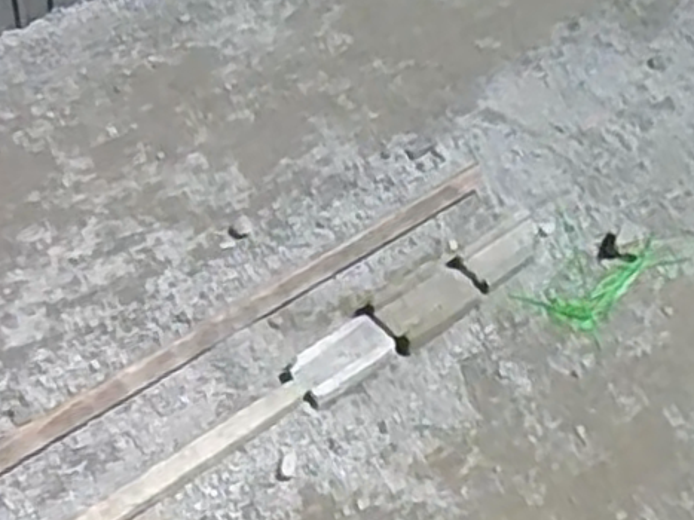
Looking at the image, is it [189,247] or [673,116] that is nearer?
[189,247]

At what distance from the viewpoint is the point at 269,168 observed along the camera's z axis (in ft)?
7.13

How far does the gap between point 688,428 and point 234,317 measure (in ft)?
2.79

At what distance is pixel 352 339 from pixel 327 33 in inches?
44.07

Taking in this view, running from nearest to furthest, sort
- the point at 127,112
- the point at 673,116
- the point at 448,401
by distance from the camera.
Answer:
the point at 448,401 < the point at 127,112 < the point at 673,116

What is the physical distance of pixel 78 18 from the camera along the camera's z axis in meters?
2.53

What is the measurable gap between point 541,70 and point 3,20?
1.39 meters

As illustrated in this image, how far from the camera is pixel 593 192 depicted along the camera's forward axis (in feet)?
7.48

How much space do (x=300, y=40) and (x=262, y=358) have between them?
3.642ft

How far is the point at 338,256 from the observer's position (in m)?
1.96

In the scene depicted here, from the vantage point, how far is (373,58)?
2567 mm

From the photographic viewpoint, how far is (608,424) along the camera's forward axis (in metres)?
1.82

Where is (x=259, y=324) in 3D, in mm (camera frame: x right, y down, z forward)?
(-167, 122, 1828)

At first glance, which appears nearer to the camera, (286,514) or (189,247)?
(286,514)

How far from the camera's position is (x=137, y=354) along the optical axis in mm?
1756

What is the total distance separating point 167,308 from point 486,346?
617 millimetres

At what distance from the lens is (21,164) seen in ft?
6.87

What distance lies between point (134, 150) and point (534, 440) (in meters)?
1.08

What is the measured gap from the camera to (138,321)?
1821 millimetres

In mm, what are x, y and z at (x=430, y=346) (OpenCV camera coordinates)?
(154, 165, 1874)

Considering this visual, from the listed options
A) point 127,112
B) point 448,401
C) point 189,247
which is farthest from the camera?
point 127,112

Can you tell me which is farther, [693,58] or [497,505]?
[693,58]

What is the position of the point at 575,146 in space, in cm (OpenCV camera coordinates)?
(53.4, -26.8, 239.2)
